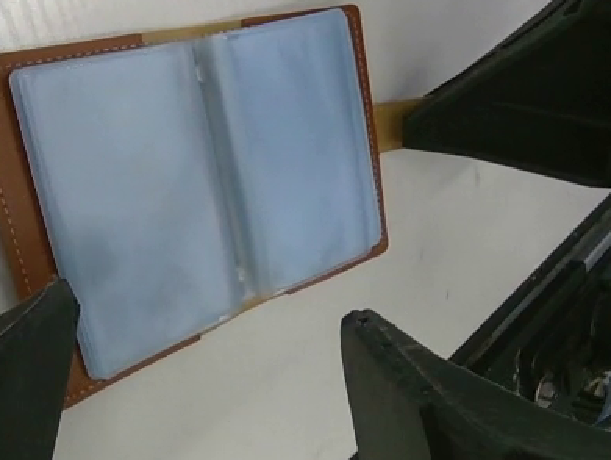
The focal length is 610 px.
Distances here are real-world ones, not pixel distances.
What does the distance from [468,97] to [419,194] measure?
0.232ft

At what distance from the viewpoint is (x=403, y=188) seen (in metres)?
0.301

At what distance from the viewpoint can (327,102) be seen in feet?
0.784

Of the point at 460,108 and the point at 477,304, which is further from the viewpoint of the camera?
the point at 477,304

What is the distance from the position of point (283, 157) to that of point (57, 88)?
0.088m

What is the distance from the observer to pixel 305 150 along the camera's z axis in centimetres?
23.4

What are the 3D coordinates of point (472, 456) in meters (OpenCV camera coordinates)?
(0.021, 0.028, 0.077)

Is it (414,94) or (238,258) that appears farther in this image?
(414,94)

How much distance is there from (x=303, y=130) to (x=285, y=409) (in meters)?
0.115

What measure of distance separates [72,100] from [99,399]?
0.095 metres

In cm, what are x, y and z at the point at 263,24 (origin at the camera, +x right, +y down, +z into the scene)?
(-1.5, -7.2, 21.6)

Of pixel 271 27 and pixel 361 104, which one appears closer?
pixel 271 27

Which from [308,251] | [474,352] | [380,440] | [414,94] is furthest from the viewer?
[474,352]

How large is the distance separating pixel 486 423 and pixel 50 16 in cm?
15.7

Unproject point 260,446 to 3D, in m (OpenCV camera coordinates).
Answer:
(-0.019, 0.089, 0.248)

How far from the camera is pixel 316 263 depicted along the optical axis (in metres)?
0.246

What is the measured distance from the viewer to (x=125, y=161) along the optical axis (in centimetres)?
18.1

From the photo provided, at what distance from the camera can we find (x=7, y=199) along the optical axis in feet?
0.529

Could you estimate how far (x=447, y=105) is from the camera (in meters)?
0.255

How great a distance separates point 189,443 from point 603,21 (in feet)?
0.668

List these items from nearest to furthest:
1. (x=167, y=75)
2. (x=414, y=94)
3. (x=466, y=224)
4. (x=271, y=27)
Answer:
(x=167, y=75), (x=271, y=27), (x=414, y=94), (x=466, y=224)

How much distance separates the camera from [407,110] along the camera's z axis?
28.7 cm

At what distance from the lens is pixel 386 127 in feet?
0.919
